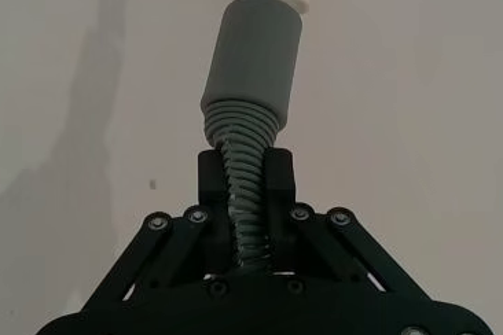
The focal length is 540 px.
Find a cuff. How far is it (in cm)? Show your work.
Location: (252, 67)
Opposite edges: (215, 49), (295, 69)
Size in the image = √((295 - 215)² + (69 - 49)²) = 82 px
Physical size ≈ 2.8 cm
Distance = focal length · physical size / size in the image = 540 · 2.8 / 82 = 18.4 cm
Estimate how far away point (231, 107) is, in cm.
17.5
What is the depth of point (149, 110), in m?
0.279
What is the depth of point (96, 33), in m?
0.263
